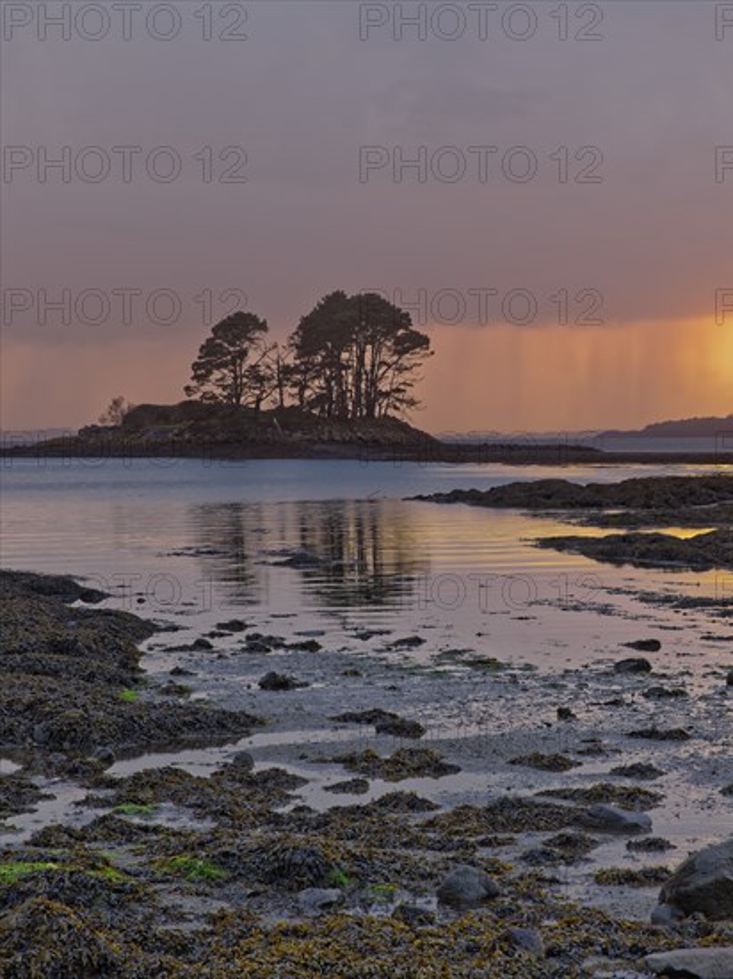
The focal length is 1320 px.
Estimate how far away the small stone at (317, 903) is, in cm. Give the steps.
Edge pixels: (296, 901), (343, 901)
Actual span ≈ 31.5 cm
Span in the image = 343 − 296 = 47 px
Depth = focal length × actual span / span in the image = 1320 × 31.5 / 47 = 884.7 cm
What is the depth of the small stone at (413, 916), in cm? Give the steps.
Edge pixels: (393, 910), (434, 921)
Actual span ≈ 27.7 cm
Span in the image = √((434 − 393)² + (921 − 910)²) = 42 px
Depth = focal length × actual span / span in the image = 1320 × 27.7 / 42 = 870.6 cm
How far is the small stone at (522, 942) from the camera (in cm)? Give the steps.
Edge pixels: (505, 934), (545, 948)
Actual span ≈ 25.2 cm
Span in the image = √((545 − 505)² + (948 − 934)²) = 42 px
Depth = focal length × actual span / span in the image = 1320 × 25.2 / 42 = 792.0 cm
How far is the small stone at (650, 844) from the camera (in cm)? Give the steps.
Edge pixels: (625, 846), (675, 846)
Actual span ≈ 38.5 cm
Span in the image = 675 − 625 = 50 px
Depth = focal length × actual span / span in the image = 1320 × 38.5 / 50 = 1016.4 cm
